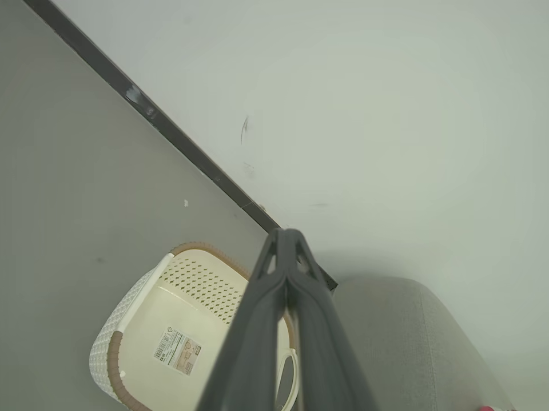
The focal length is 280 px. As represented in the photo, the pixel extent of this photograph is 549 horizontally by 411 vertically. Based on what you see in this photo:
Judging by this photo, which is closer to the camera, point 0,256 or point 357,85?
point 0,256

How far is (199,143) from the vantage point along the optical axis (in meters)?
0.668

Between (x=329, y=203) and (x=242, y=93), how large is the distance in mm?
327

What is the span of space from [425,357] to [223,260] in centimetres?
41.9

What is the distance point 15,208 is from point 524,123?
828 mm

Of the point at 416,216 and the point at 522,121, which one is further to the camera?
the point at 416,216

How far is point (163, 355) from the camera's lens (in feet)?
1.592

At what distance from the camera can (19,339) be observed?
367mm

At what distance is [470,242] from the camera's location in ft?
2.156

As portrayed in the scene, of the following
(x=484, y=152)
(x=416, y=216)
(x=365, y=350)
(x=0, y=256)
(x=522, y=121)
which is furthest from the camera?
(x=416, y=216)

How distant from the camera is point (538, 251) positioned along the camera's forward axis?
0.617m

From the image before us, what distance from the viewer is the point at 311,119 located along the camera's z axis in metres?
0.555

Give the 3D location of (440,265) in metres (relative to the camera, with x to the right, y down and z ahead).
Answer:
(0.450, 0.165, 0.735)

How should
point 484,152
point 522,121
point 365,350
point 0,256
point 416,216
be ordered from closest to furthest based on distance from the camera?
1. point 0,256
2. point 522,121
3. point 484,152
4. point 365,350
5. point 416,216

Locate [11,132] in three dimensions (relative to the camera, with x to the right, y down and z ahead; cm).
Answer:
(-41.4, -11.6, 44.0)

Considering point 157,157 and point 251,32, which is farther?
point 157,157

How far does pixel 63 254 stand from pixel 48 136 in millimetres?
207

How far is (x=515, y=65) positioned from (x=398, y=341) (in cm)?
53.3

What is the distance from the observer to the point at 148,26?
0.513 metres

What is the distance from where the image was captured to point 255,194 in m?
0.737

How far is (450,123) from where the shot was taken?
0.485 meters

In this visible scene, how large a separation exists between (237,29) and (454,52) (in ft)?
1.187

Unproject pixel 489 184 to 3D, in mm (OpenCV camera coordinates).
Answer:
(444, -43, 543)
